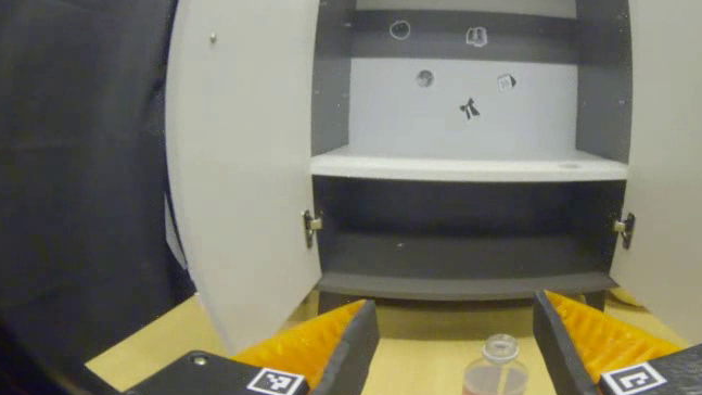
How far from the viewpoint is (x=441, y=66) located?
638 millimetres

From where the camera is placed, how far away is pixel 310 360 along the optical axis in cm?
11.4

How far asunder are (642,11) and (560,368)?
19.48 inches

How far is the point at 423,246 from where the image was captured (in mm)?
630

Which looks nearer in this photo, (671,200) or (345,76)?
(671,200)

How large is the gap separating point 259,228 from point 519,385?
0.32 meters

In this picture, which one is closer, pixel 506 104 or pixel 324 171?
pixel 324 171

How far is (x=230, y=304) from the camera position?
0.32 meters

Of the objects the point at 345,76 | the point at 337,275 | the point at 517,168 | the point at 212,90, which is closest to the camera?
the point at 212,90

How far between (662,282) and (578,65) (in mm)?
539

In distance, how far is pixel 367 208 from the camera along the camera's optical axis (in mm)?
735

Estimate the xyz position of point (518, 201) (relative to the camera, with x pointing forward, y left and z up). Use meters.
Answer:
(0.655, -0.338, -0.019)

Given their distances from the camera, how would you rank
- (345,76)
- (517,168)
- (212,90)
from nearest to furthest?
(212,90), (517,168), (345,76)

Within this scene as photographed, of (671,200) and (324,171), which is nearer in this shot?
(671,200)

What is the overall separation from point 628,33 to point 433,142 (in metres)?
0.45

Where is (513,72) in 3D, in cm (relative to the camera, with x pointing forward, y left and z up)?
(60.8, -32.8, 28.8)

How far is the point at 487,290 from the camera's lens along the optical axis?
1.515 feet

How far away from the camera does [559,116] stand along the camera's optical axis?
0.61m

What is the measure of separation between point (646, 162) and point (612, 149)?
0.12 metres

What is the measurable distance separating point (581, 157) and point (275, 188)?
1.600 ft

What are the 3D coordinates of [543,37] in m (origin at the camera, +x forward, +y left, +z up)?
(0.569, -0.393, 0.375)

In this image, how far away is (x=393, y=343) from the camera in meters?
0.54

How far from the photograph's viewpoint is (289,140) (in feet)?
1.38
